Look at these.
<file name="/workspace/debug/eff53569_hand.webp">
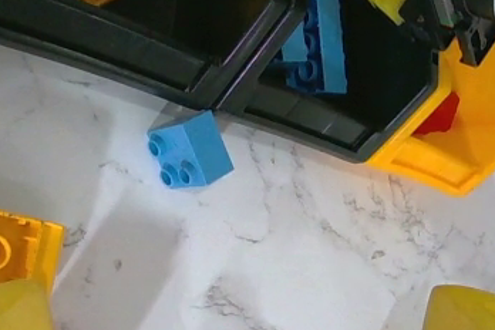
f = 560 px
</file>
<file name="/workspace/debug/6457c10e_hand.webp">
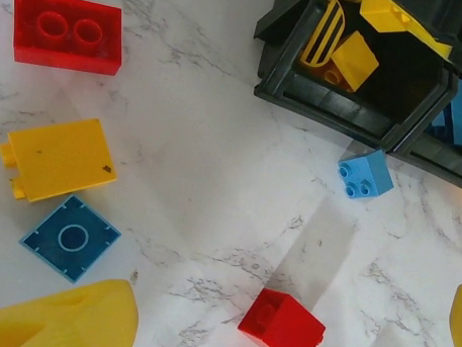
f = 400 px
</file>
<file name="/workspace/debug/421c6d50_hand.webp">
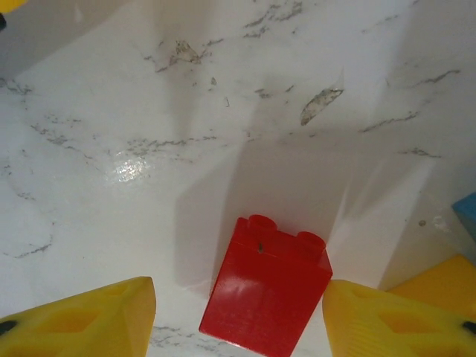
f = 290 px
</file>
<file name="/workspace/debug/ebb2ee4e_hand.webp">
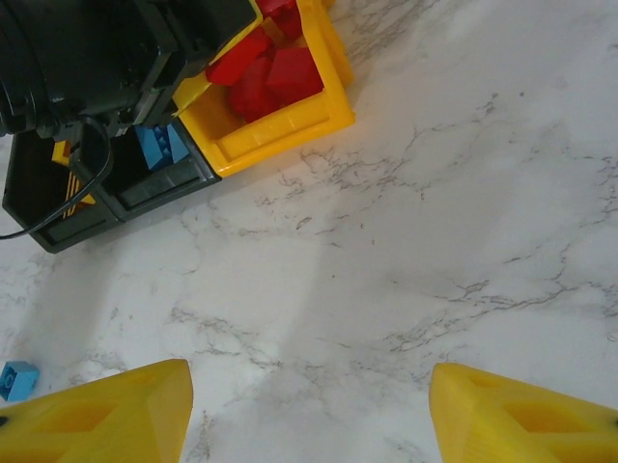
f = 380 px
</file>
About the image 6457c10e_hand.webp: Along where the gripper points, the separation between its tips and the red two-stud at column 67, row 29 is 0.139 m.
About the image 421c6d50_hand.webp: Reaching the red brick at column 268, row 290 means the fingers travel 0.009 m to the right, 0.004 m up and 0.002 m back.
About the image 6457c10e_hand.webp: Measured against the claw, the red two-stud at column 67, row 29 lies left.
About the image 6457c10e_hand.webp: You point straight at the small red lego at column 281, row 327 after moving 0.008 m to the left and 0.122 m down.
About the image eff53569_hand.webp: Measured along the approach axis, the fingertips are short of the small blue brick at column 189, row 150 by 0.155 m.
